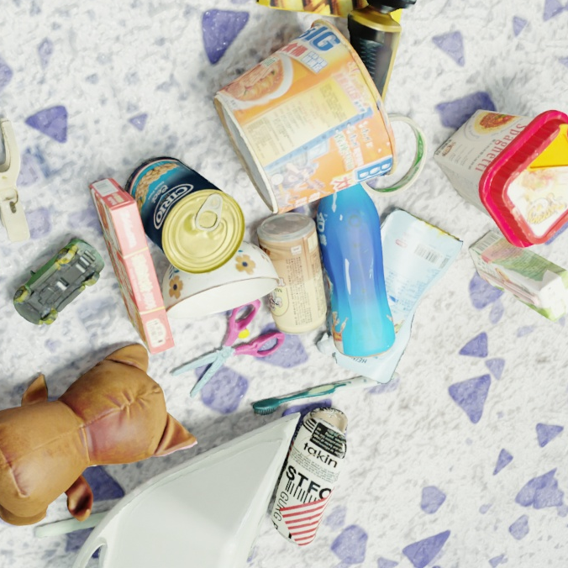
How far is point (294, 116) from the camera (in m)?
0.62
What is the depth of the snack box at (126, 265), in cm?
70.7
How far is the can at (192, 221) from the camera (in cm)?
68.4
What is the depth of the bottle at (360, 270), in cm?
79.0
